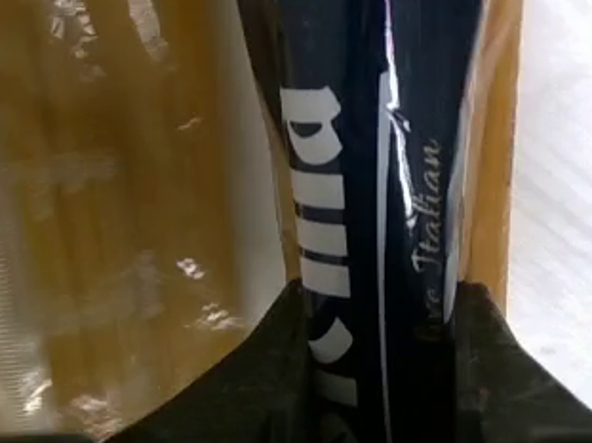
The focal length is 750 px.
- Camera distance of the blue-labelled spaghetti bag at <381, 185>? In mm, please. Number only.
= 100
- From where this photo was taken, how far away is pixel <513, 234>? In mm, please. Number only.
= 155
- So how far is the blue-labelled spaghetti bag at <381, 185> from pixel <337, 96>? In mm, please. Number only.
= 13
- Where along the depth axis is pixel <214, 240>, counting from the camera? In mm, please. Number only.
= 152
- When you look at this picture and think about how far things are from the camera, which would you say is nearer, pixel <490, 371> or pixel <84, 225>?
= pixel <490, 371>
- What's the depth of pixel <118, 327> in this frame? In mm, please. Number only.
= 148
